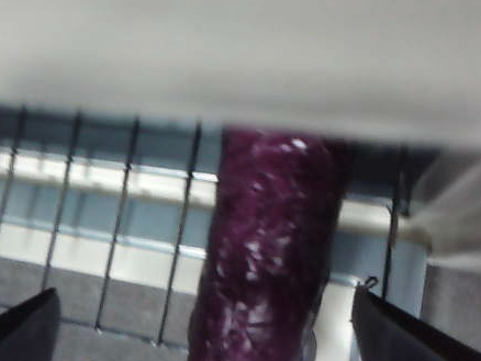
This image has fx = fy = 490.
[request] Does the eggplant at pixel column 263, row 295 appear closer to the camera than the point at column 443, row 200 in this picture?
[reply] yes
[request] Estimate depth: the point at column 81, row 208. Use a full sentence.
[reply] The depth of the point at column 81, row 208 is 24.8 cm.
[request] What distance separates the point at column 143, row 346 from the camera? Use a full sentence.
[reply] The point at column 143, row 346 lies at roughly 23.3 cm from the camera.
[request] how far away is the point at column 138, row 209 from the camera in this shot
Use a full sentence.
[reply] The camera sees the point at column 138, row 209 at a depth of 24.2 cm.
[request] What's the z-distance of the point at column 218, row 137 from the camera? Use a full sentence.
[reply] From the viewpoint of this photo, the point at column 218, row 137 is 21.2 cm away.
